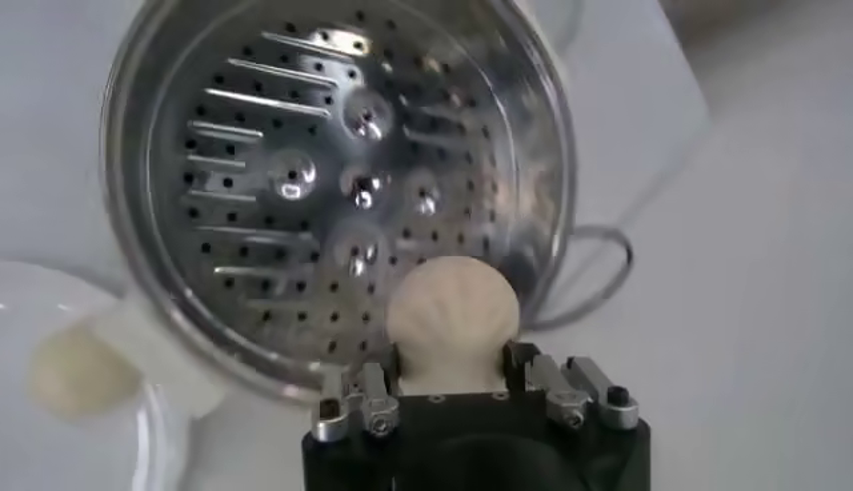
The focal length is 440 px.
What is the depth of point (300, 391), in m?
0.28
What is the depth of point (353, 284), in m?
0.34
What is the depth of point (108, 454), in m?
0.41
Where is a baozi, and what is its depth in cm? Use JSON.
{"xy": [451, 323], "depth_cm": 23.0}
